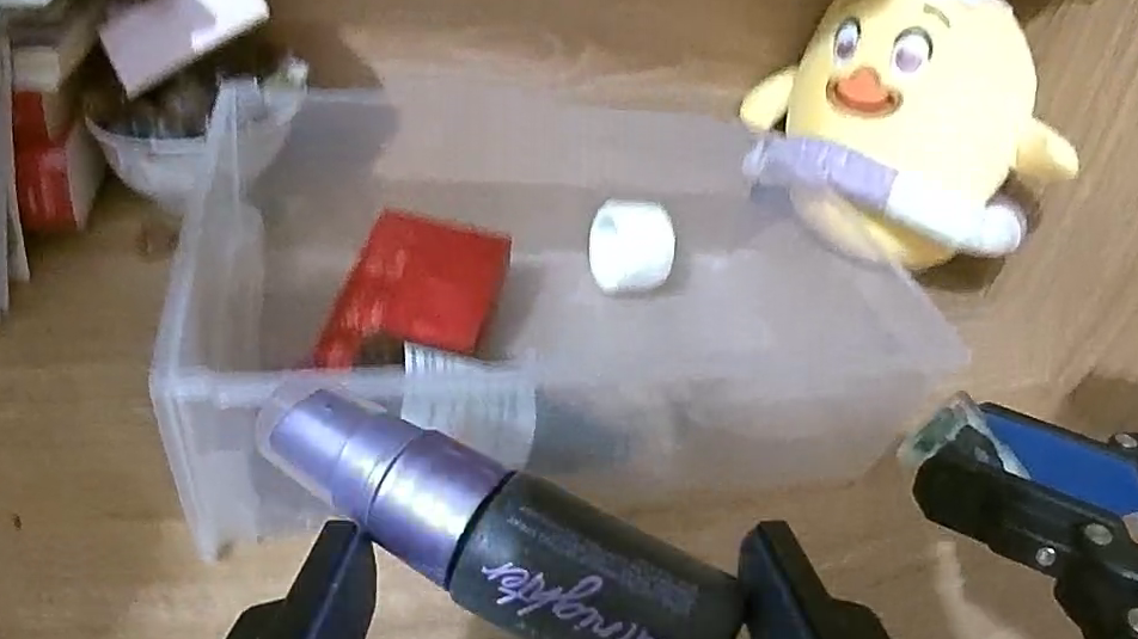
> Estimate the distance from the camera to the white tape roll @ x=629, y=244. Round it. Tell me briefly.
Looks like 12 inches.
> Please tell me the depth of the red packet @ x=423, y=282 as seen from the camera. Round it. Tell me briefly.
It's 11 inches away.
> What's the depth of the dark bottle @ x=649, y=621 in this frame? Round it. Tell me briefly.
The camera is 4 inches from the dark bottle @ x=649, y=621.
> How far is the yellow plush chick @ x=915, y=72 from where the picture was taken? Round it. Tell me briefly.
Maybe 13 inches.
